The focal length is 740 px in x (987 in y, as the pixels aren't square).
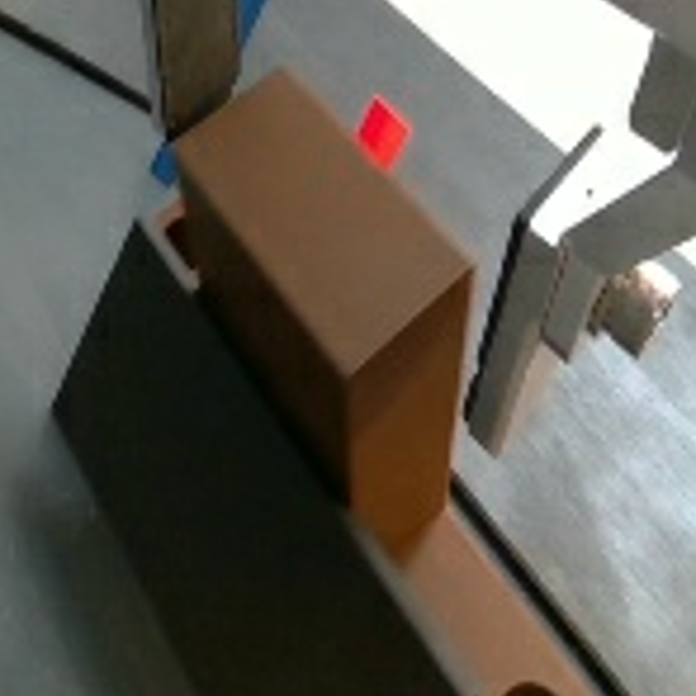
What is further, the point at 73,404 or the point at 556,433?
the point at 556,433

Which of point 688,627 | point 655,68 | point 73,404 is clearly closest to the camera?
point 655,68

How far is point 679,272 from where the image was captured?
0.457 m

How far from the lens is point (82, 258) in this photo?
0.281 m

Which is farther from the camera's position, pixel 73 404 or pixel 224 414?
pixel 73 404

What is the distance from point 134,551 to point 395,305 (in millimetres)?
86

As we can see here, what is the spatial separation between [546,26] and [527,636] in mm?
643

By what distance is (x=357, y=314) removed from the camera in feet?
0.436

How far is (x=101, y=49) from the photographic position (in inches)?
18.74

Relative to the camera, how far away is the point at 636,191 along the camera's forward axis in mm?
97

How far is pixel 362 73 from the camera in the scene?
54.5 cm

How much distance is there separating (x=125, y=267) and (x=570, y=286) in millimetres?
121

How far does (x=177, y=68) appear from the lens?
150mm

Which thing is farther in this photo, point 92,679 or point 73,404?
point 73,404

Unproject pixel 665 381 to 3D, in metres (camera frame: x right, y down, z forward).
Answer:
(0.172, 0.014, 0.418)

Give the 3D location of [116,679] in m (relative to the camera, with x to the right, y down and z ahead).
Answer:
(-0.049, 0.052, 0.150)

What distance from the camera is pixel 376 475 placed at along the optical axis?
154 mm

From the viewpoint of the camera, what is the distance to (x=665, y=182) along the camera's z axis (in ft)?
0.310

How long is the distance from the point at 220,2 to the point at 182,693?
112mm

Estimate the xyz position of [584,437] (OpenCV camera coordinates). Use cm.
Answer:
(12.3, 3.6, 39.7)

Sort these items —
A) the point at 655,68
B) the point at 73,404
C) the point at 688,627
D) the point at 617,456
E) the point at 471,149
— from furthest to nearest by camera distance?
1. the point at 471,149
2. the point at 617,456
3. the point at 688,627
4. the point at 73,404
5. the point at 655,68

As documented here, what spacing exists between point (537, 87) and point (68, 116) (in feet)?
1.673

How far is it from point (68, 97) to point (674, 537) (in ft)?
1.205
